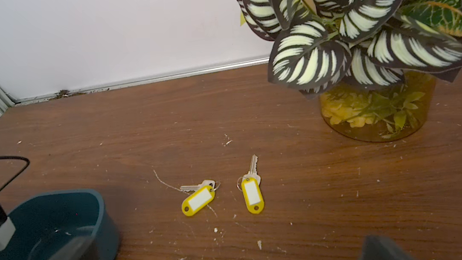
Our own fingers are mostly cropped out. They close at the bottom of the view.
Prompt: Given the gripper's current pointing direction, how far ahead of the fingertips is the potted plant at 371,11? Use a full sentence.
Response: Counting only the direction the gripper points, the potted plant at 371,11 is ahead of the jaw tips by 13.9 cm.

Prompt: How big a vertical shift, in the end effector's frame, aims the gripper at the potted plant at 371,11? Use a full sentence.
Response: Viewed through the wrist-mounted camera, the potted plant at 371,11 is displaced vertically from the gripper's boresight by 4.5 cm up.

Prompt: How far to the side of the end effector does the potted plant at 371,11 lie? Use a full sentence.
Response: Laterally, the potted plant at 371,11 lies away from the gripper tips by 9.9 cm to the right.

